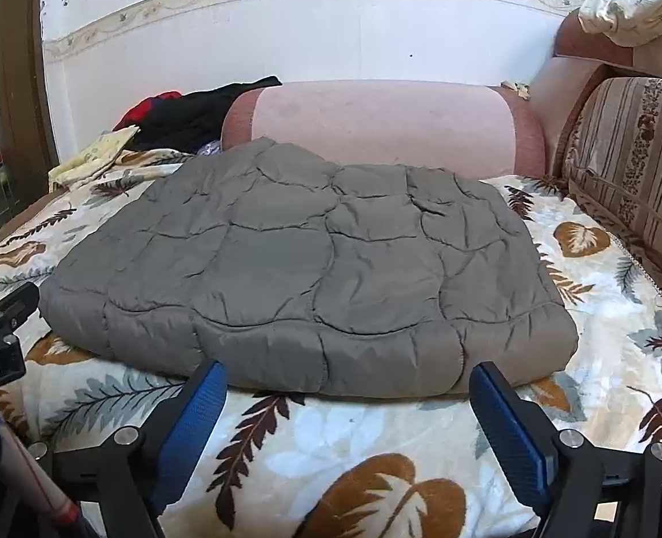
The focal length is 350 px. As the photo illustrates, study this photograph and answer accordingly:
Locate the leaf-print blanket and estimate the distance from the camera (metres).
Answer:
[377,491], 0.210 metres

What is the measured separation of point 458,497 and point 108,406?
0.994 feet

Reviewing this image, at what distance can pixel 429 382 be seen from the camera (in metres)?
0.243

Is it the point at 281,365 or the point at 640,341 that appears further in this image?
the point at 640,341

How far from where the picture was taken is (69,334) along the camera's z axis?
0.278 meters

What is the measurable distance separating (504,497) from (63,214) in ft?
3.143

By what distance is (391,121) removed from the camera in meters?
0.741

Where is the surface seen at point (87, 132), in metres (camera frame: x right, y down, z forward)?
(-0.984, -0.541, 1.087)

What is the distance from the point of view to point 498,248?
306mm

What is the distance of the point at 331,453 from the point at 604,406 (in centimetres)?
24.2

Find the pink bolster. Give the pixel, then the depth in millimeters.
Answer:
(382, 125), 744 millimeters

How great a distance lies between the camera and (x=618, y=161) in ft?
1.655

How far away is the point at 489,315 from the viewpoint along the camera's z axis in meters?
0.244

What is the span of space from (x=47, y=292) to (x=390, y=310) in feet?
1.135

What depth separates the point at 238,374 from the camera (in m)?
0.257

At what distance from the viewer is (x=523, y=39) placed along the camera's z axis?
0.794 metres

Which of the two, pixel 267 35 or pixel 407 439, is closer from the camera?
pixel 407 439

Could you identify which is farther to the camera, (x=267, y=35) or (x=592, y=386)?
(x=267, y=35)

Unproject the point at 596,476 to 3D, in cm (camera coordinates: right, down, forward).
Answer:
(5.7, 4.5, 4.9)
